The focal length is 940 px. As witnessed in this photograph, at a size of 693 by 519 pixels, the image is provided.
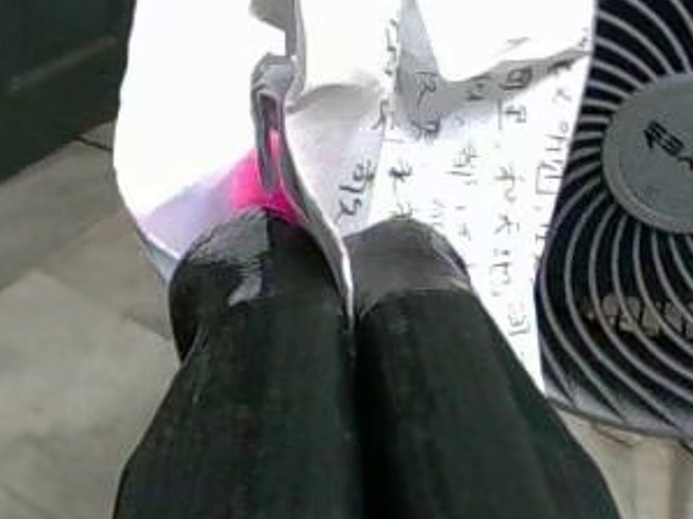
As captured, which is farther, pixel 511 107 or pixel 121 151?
pixel 511 107

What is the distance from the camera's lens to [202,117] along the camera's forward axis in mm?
111

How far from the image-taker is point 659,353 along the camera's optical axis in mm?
424

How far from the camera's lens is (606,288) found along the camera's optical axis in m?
0.42

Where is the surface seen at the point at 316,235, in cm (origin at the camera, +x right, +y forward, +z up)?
(-0.3, 9.6, 0.3)

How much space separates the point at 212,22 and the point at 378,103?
0.02 metres

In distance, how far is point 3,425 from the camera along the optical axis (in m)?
1.03

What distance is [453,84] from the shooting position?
12.7 centimetres

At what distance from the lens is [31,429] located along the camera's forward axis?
40.66 inches

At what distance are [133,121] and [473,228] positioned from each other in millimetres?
56

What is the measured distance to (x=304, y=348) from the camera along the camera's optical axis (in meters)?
0.07

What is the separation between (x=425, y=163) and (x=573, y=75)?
29mm

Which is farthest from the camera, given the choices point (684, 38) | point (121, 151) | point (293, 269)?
point (684, 38)

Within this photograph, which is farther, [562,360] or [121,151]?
[562,360]

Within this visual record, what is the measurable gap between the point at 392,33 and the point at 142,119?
34 millimetres

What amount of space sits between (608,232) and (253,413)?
0.37m

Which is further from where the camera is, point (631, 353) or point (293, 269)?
point (631, 353)

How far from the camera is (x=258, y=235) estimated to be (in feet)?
0.31

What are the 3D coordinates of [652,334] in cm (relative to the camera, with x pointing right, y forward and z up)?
(13.2, 42.7, -3.2)

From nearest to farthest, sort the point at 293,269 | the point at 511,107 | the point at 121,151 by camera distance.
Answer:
1. the point at 293,269
2. the point at 121,151
3. the point at 511,107

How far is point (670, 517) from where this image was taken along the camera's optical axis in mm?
1185

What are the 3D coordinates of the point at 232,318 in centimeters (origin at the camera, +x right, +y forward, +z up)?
(-0.9, 7.2, -0.5)
